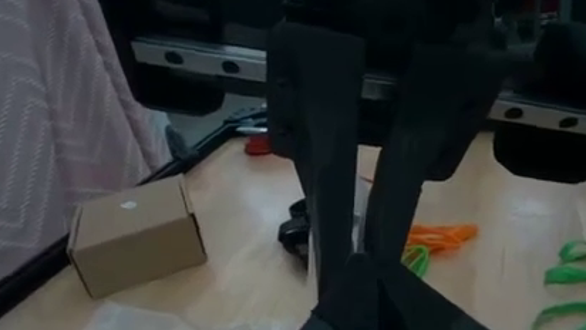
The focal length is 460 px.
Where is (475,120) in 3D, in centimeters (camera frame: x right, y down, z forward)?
(5.9, -1.5, 14.6)

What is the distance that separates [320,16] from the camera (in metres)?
0.15

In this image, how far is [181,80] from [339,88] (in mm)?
79

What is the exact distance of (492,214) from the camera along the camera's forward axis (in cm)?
41.5

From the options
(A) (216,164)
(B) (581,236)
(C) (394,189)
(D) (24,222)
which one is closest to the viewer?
(C) (394,189)

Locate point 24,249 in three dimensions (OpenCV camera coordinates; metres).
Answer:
(-0.601, 0.193, 1.078)

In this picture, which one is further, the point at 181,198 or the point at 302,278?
the point at 181,198

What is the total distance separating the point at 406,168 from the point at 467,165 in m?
0.42

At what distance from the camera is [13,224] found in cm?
106.6

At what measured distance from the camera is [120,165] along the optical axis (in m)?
1.34

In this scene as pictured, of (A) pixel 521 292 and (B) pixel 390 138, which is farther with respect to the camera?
(A) pixel 521 292

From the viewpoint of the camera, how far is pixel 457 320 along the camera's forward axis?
68 millimetres

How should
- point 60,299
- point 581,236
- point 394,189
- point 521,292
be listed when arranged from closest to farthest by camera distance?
point 394,189
point 521,292
point 581,236
point 60,299

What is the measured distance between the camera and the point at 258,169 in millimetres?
609

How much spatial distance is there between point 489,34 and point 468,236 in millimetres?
270

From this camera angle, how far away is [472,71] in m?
0.14

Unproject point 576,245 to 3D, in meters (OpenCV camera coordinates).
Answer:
(0.224, 0.063, 0.340)

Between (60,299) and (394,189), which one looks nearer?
(394,189)

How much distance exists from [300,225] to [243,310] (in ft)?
0.33

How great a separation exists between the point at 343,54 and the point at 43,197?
1.16 m

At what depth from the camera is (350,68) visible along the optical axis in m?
0.14

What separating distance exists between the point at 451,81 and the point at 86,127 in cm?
129.6

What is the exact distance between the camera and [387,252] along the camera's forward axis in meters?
0.12
